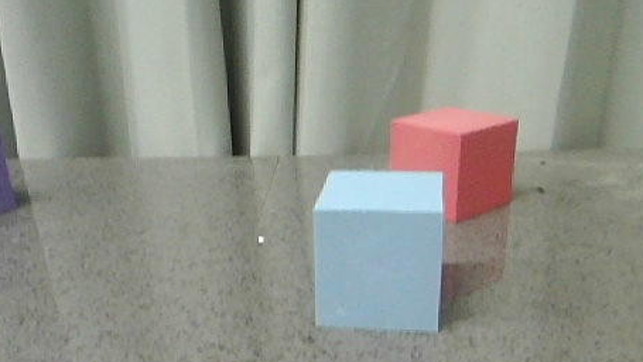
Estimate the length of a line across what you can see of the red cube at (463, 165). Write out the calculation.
True span ≈ 8.4 cm
Opposite edges: (391, 159), (513, 170)
Span in pixels = √((513 − 391)² + (170 − 159)²) = 122 px
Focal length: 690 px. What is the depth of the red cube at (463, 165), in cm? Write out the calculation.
Distance = focal length × true span ÷ span in pixels = 690 × 8.4 ÷ 122 = 47.5 cm
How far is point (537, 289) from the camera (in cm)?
37.1
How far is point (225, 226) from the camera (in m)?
0.467
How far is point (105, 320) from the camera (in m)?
0.351
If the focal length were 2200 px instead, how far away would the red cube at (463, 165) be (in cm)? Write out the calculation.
Distance = focal length × true span ÷ span in pixels = 2200 × 8.4 ÷ 122 = 151.5 cm
